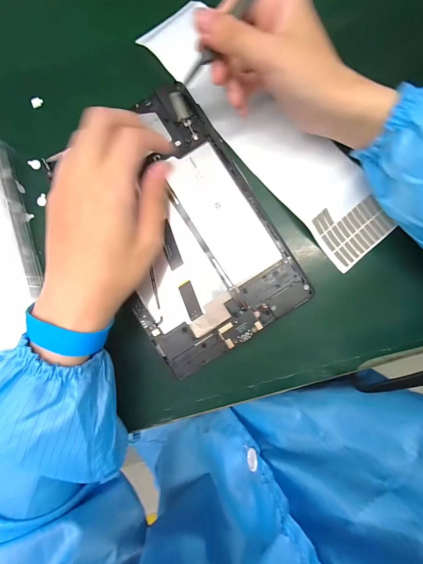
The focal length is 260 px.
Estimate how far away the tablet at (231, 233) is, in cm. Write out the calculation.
Edge pixels: (134, 106), (268, 324)
Physical size ≈ 24.0 cm
Size in the image = √((268 − 134)² + (324 − 106)²) = 256 px
Depth = focal length × physical size / size in the image = 260 × 24.0 / 256 = 24.4 cm
